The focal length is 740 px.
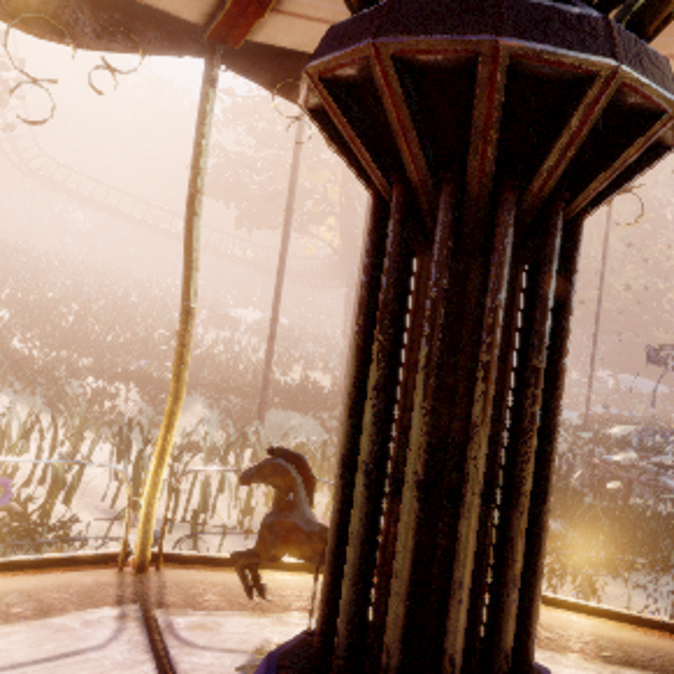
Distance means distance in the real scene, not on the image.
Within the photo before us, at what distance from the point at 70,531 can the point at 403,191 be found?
878 cm

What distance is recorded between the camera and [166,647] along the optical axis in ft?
13.1

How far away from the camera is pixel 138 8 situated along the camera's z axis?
4.83m

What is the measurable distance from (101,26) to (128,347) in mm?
25334

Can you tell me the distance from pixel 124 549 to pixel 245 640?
1123 millimetres

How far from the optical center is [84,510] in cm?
1028

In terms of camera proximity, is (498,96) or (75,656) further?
(75,656)

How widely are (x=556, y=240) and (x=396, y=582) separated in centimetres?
64

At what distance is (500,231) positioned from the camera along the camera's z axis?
1.23m

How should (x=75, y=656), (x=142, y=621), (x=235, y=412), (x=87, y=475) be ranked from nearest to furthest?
1. (x=75, y=656)
2. (x=142, y=621)
3. (x=87, y=475)
4. (x=235, y=412)

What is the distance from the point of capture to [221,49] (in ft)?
16.2

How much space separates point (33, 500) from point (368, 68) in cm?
982

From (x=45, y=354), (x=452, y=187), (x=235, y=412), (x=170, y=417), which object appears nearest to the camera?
(x=452, y=187)

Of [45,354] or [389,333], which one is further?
[45,354]

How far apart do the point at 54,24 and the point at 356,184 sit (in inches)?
1156

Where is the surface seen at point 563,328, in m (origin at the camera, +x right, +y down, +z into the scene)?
(0.42, -0.02, 1.33)

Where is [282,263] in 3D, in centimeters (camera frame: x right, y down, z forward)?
(-101, -150, 1532)

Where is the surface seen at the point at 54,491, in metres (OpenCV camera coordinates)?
(-3.23, 1.80, 9.20)

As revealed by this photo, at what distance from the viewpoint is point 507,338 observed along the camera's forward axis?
136 cm

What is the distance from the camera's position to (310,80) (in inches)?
51.7

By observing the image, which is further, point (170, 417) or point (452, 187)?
point (170, 417)

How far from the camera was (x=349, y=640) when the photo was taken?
4.24ft

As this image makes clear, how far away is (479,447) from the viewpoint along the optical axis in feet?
3.99
